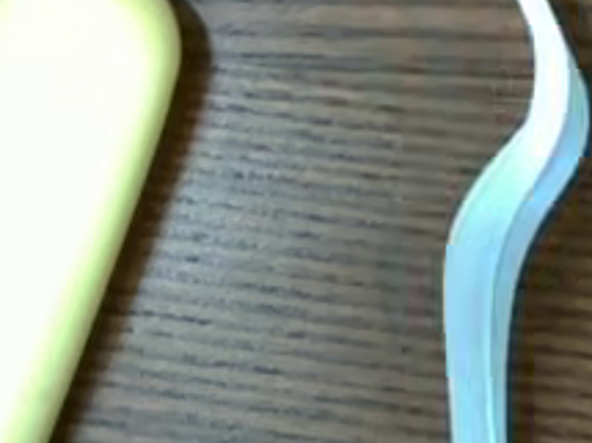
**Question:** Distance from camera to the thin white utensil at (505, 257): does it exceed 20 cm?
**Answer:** nope

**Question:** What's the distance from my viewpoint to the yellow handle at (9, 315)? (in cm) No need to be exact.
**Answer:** Close to 10 cm.

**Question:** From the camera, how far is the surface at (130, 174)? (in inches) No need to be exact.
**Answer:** Somewhere near 4 in.

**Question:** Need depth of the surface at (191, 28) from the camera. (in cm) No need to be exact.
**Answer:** Roughly 11 cm.

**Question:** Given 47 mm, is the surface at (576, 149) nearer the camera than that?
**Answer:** nope

